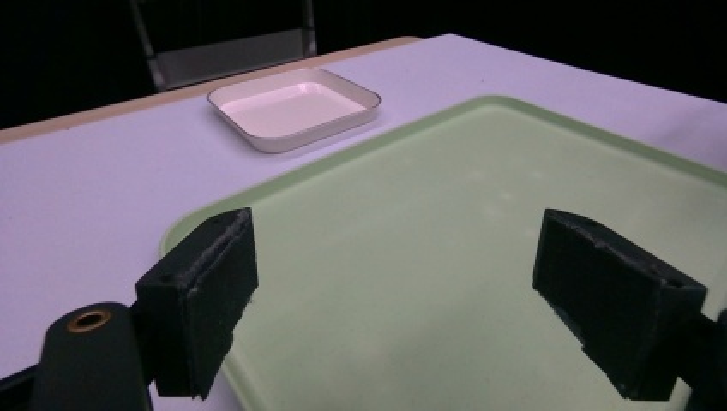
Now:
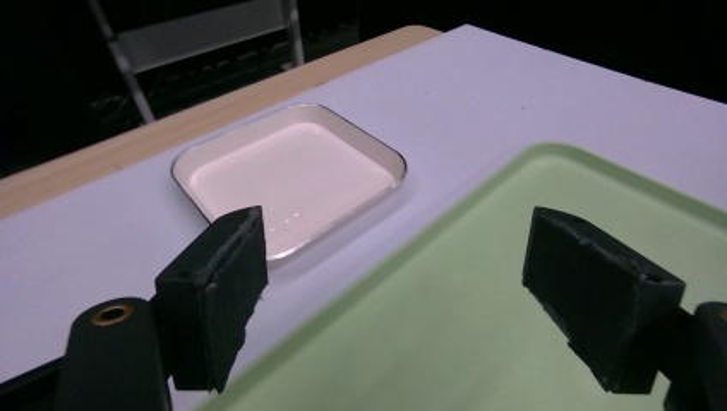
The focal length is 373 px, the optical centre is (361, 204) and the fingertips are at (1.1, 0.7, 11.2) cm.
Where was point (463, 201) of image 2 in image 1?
[418, 118]
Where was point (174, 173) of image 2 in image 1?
[210, 99]
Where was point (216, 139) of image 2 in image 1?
[243, 83]
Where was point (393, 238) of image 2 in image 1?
[362, 141]
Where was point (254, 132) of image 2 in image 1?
[271, 83]
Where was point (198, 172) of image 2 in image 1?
[226, 104]
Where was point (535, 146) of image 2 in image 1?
[481, 96]
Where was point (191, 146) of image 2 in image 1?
[221, 87]
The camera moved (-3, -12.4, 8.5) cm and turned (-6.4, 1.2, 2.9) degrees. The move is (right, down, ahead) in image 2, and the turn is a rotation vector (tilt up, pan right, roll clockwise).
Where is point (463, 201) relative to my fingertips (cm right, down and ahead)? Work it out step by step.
Match in image 1: (418, 118)
Lens distortion: small
With the camera's turn undone = (418, 118) rotated by (6.4, -1.2, -2.9) degrees = (406, 70)
Disparity in y = 70 - 201 = -131 px
Pixels from centre = 70 - 204 = -134 px
Depth = (focal length * move down - pixels from centre * move ahead) / disparity = (373 * (-12.4) - (-134) * 8.5) / (-131) = (-4625.2 - (-1139)) / (-131) = -3486.2 / (-131) = 26.6 cm
Right of the camera = (x - centre x) * depth / focal length = (463 - 361) * 26.6 / 373 = 7.3 cm
Down from the camera = (y - centre y) * depth / focal length = (201 - 204) * 26.6 / 373 = -0.2 cm
Offset = (right, down, depth) - fingertips = (7.3, -0.2, 26.6) - (1.1, 0.7, 11.2) = (6.2, -0.9, 15.4) cm
Between the fingers? no
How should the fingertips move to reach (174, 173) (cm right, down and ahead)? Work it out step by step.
Match in image 1: (210, 99)
Lens distortion: small
With the camera's turn undone = (210, 99) rotated by (6.4, -1.2, -2.9) degrees = (188, 60)
Disparity in y = 60 - 173 = -113 px
Pixels from centre = 60 - 204 = -144 px
Depth = (focal length * move down - pixels from centre * move ahead) / disparity = (373 * (-12.4) - (-144) * 8.5) / (-113) = (-4625.2 - (-1224)) / (-113) = -3401.2 / (-113) = 30.1 cm
Right of the camera ~ -15.2 cm
Down from the camera ~ -2.5 cm
Offset = (right, down, depth) - fingertips = (-15.2, -2.5, 30.1) - (1.1, 0.7, 11.2) = (-16.3, -3.2, 18.9) cm
Between the fingers? no
